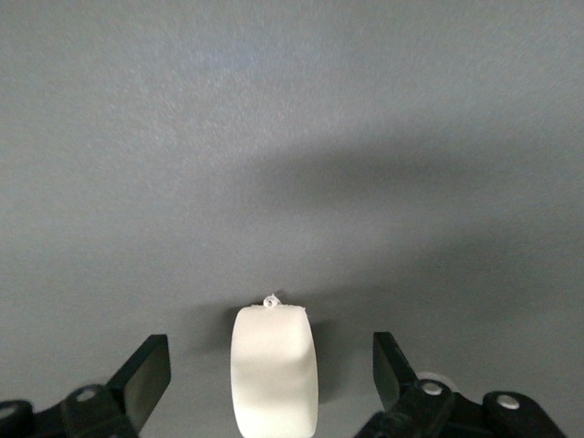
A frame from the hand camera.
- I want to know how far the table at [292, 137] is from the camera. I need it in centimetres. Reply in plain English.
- The distance from the camera to the table at [292, 137] is 15.8 cm.
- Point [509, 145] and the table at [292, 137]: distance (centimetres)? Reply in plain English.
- The vector from point [509, 145] to the table at [292, 137] has a length of 9.6 cm.
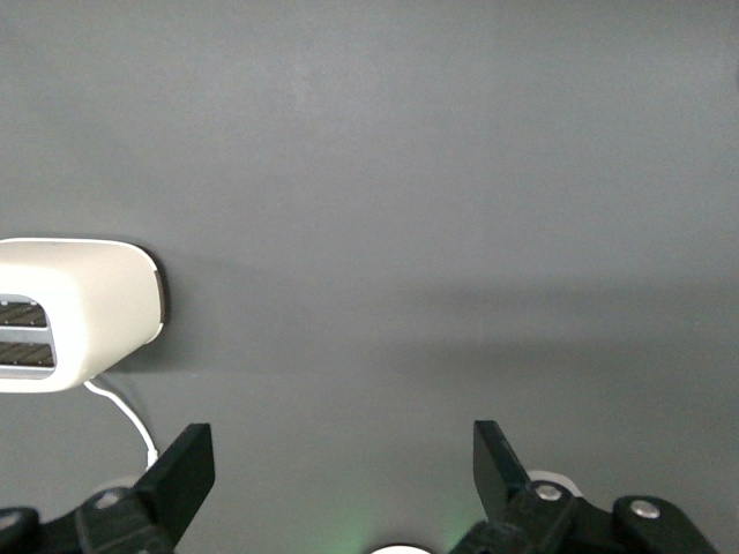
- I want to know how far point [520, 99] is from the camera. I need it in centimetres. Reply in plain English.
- The distance from the camera to point [520, 99] is 49.0 cm.
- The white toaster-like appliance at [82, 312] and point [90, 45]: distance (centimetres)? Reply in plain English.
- The vector from the white toaster-like appliance at [82, 312] to point [90, 45] has a length of 31.6 cm.
